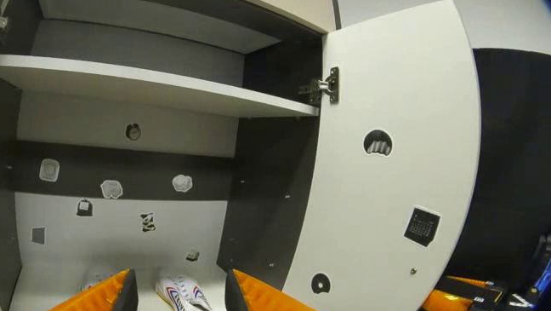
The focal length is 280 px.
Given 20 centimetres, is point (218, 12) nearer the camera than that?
no
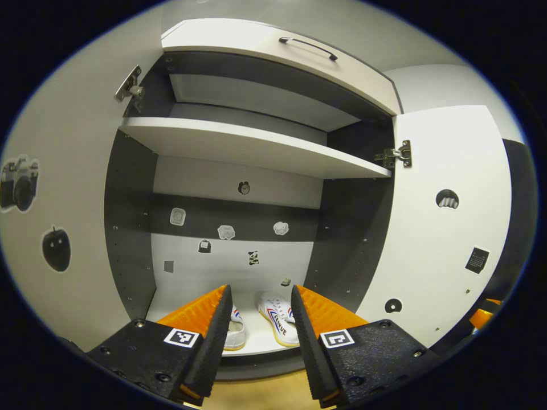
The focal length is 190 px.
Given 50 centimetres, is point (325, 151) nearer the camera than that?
yes
